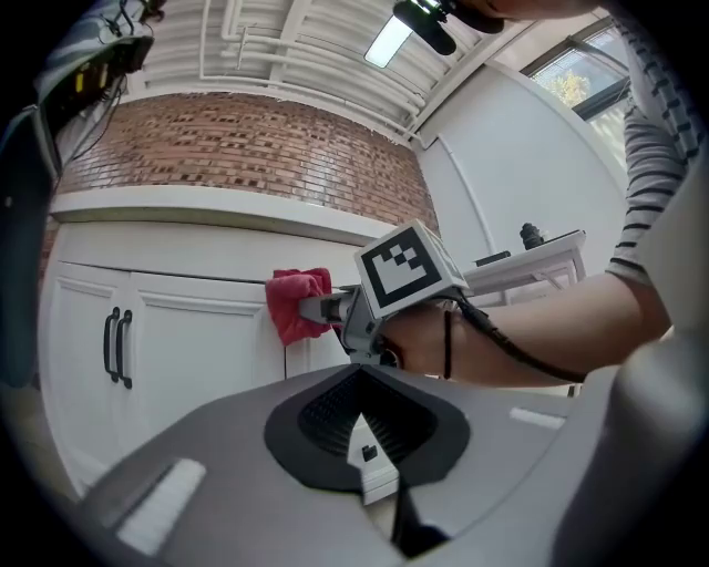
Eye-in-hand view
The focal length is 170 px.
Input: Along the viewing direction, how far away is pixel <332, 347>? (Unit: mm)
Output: ~279 mm
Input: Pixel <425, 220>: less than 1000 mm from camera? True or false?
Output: false
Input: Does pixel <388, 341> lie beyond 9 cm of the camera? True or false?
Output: true
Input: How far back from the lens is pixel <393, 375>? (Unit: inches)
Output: ~3.4 in
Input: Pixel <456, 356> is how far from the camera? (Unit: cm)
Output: ~11.8 cm
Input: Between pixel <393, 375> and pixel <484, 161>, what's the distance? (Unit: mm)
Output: ~1793 mm
